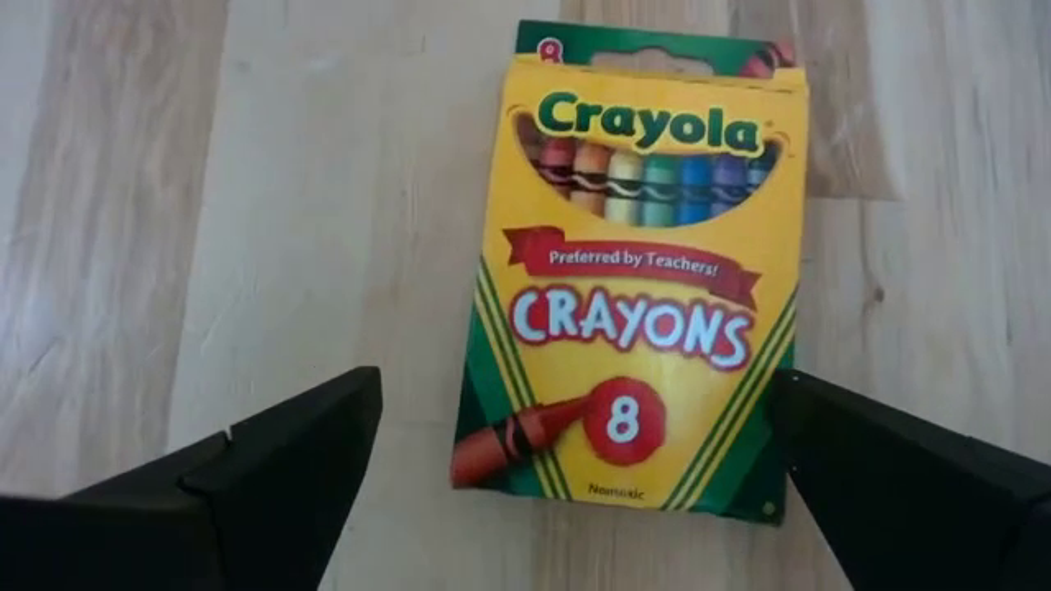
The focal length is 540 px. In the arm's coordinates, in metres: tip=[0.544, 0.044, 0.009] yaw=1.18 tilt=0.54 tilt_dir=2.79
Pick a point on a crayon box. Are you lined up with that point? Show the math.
Crayon box: pixel (633, 334)
Where the gripper would land: (578, 389)
Error right in the image ≈ 0.011 m
Error up in the image ≈ 0.012 m
Image right, in the arm's axes = (cos(yaw), sin(yaw)) = (cos(1.18), sin(1.18)) = (0.381, 0.925)
Image up, in the arm's axes = (-sin(yaw), cos(yaw)) = (-0.925, 0.381)
Move = error right × image right + error up × image up = 0.011 × (0.381, 0.925) + 0.012 × (-0.925, 0.381) = (-0.007, 0.015) m
New position = tip + move = (0.544, 0.044) + (-0.007, 0.015) = (0.537, 0.059) m
Length of the move = √((-0.007)² + 0.015²) = 0.017 m
Lined up (within 0.02 m)? 0.017 < 0.02, so yes
